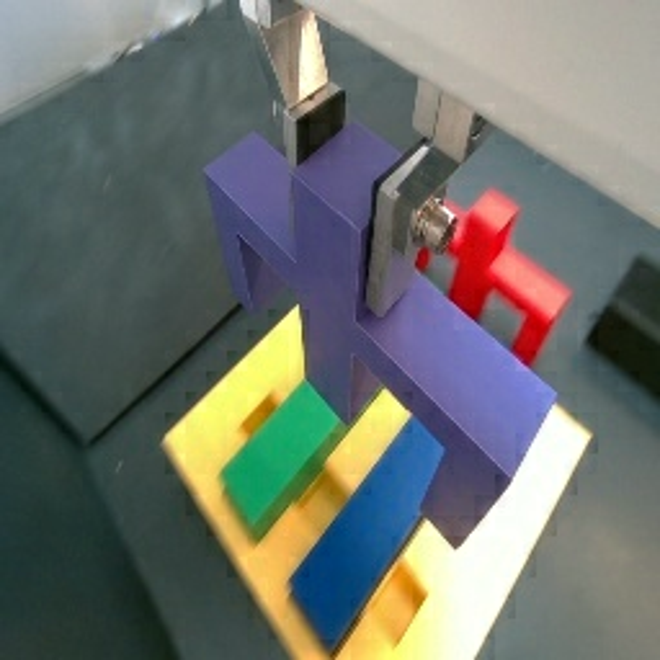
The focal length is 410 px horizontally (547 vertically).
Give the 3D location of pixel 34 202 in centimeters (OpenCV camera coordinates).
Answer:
(-24.2, -8.3, 33.7)

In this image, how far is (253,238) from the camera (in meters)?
0.18

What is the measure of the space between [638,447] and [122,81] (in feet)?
1.71

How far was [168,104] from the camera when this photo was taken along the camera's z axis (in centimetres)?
38.6

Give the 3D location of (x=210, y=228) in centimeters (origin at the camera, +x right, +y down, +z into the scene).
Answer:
(-11.4, -8.0, 40.9)

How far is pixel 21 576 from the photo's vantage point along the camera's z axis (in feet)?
0.69

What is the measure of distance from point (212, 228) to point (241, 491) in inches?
8.87

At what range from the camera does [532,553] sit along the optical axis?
0.31 m

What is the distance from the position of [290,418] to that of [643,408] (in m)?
0.33

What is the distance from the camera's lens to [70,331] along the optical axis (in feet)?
1.15

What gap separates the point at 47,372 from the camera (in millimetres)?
344

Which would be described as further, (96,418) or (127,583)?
(96,418)

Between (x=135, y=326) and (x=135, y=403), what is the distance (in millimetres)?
57

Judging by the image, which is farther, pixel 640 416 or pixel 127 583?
pixel 640 416

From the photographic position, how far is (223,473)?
0.27 meters

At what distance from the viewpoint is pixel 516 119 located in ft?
0.22

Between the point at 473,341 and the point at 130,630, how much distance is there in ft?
0.85

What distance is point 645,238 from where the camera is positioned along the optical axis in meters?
0.46

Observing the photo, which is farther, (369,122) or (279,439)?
(369,122)

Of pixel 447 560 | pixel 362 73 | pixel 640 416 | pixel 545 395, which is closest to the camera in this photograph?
pixel 545 395

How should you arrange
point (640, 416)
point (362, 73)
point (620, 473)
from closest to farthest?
1. point (620, 473)
2. point (640, 416)
3. point (362, 73)

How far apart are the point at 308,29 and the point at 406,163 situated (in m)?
0.05

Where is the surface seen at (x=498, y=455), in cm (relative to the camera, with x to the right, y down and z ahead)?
(5.5, 2.9, 12.6)
